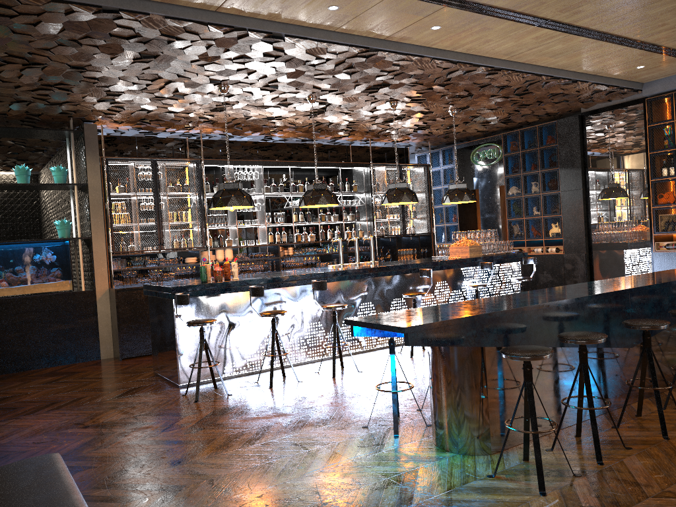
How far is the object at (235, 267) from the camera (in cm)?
723.7
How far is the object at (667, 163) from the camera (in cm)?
945.4
